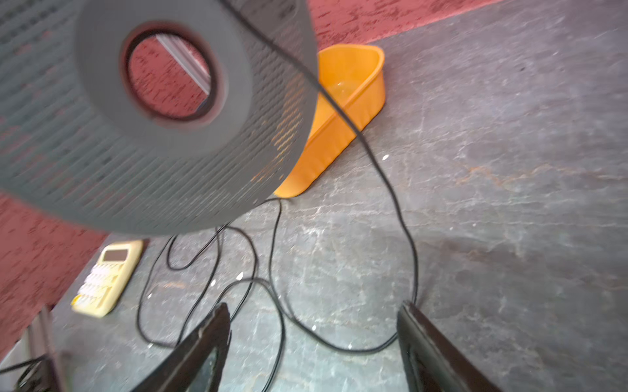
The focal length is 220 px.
how much do we translate the arm in the plane perpendicular to the gripper's axis to target the grey perforated spool @ (118,169)

Left: 110 mm; up: 40 mm.

how much do we translate the arm in the plane perpendicular to the gripper's axis to target the orange tray @ (350,64)

Right: 70 mm; up: 97 mm.

How much does the wrist need to advance for the fingertips to be even with the grey perforated spool @ (118,169)?

60 mm.

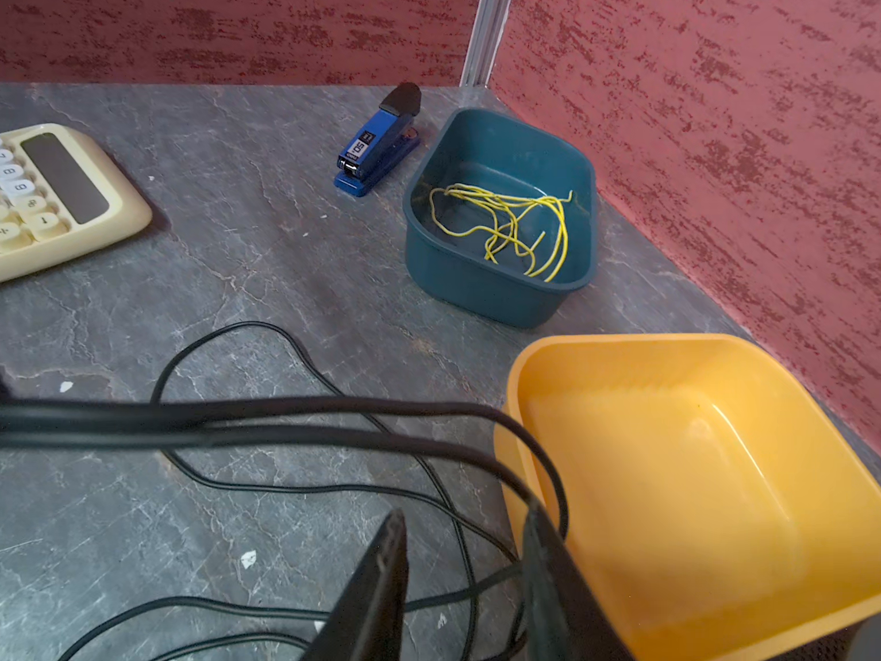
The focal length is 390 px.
how much do we translate the arm in the plane perpendicular to the gripper's axis to target the cream calculator @ (23,197)

Left: 292 mm; up: 34 mm.

how much do we translate the arm in the plane perpendicular to the gripper's axis to target the yellow tray @ (739,542)

Right: 199 mm; down: 170 mm.

How much does the wrist need to advance for the fingertips to be even with the blue stapler @ (387,137)?

376 mm.

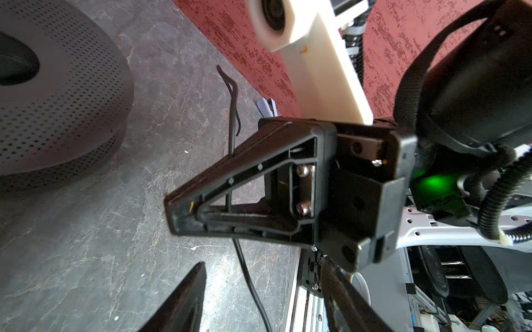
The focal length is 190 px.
how much do we translate the arm in the plane perpendicular to the gripper's axis to target the grey perforated spool @ (63,112)

Left: 183 mm; up: 51 mm.

How much does the wrist need to advance for the fingertips to be even with the grey perforated spool @ (63,112)?

115 mm.

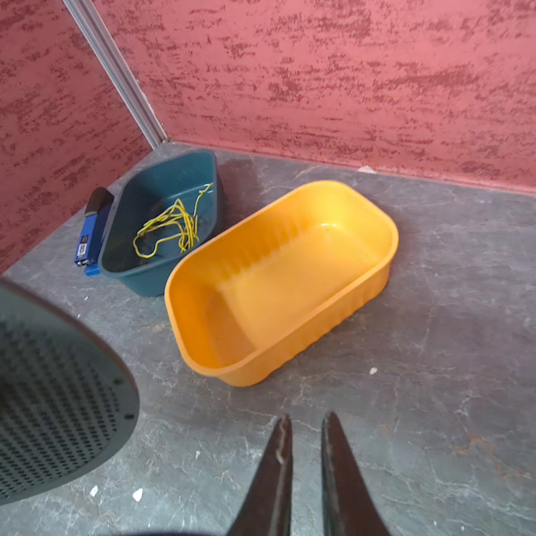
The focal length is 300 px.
How much does the wrist need to advance for the fingertips to be even with the yellow tray @ (261,291)?

265 mm.

